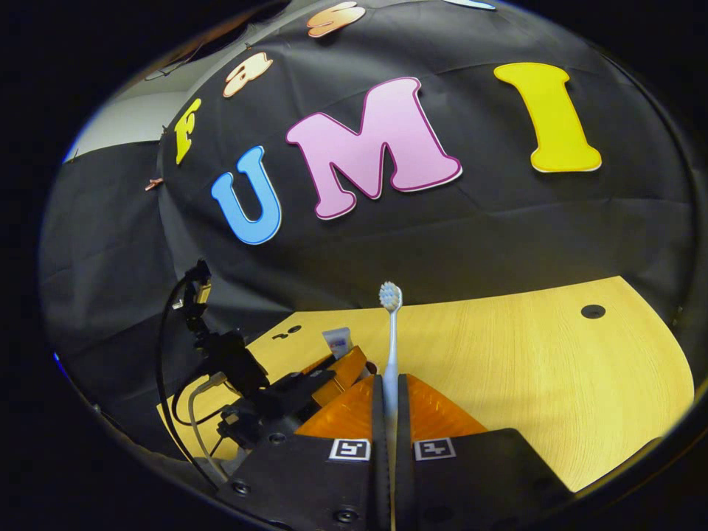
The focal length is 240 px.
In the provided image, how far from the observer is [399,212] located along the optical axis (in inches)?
19.54

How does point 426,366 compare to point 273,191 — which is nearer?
point 426,366

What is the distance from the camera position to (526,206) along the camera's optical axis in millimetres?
364

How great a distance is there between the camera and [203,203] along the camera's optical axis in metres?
0.73

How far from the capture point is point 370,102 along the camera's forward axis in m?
0.39

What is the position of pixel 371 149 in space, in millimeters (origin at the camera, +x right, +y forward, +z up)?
(28, 441, 276)

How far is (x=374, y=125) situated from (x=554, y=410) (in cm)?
63.1

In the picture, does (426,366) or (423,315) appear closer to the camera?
(426,366)

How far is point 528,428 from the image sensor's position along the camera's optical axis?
6.08 inches

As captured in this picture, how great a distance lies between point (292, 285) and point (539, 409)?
0.79m

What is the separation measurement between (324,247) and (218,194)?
0.45 meters

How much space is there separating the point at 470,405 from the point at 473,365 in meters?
0.09

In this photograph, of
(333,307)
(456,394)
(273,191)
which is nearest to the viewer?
(456,394)

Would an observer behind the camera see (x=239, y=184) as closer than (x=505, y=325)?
No

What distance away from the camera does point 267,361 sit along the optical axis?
587 mm

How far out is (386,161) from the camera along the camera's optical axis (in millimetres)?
445

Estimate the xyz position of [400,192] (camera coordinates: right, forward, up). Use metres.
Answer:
(0.095, 0.469, 0.174)

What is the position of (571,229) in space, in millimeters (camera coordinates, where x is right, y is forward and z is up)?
(445, 332, 91)

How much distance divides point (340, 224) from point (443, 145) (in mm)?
318

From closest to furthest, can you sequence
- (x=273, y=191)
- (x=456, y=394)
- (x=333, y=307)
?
1. (x=456, y=394)
2. (x=273, y=191)
3. (x=333, y=307)

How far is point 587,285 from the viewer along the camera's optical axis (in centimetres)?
34.8

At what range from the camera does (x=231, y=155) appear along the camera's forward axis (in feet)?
1.95

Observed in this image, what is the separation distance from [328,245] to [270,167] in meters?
0.29
